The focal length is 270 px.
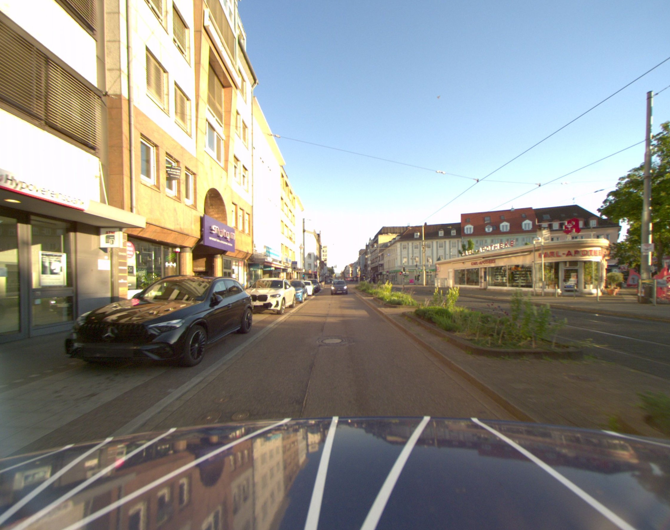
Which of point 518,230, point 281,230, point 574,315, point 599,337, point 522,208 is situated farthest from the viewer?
point 522,208

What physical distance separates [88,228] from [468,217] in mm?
73372

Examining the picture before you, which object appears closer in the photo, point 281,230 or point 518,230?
point 281,230

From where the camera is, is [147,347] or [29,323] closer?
[147,347]

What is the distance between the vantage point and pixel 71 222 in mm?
6977

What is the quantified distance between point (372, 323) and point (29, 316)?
9522mm

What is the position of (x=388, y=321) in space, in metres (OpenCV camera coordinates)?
(1.95, 2.08, 9.73)

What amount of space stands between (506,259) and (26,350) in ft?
98.9

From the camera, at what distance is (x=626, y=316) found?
994cm

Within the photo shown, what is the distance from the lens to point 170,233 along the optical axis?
11217mm

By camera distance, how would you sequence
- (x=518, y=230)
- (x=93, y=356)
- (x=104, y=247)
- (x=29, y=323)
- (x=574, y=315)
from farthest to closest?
1. (x=518, y=230)
2. (x=574, y=315)
3. (x=104, y=247)
4. (x=29, y=323)
5. (x=93, y=356)

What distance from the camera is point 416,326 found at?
809cm

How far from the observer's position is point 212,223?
14.3m

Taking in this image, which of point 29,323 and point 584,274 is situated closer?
point 29,323

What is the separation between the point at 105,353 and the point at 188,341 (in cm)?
110

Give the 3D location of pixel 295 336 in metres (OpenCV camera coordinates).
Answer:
(-1.14, 2.11, 7.80)

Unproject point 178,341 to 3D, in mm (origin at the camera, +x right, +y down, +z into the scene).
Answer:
(-2518, 1228, 4280)

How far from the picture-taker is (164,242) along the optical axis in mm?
11316

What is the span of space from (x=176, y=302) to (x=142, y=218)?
4835mm

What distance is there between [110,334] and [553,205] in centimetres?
8038

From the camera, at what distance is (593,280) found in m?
19.5

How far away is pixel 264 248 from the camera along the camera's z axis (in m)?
27.5

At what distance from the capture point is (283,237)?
36.9 meters
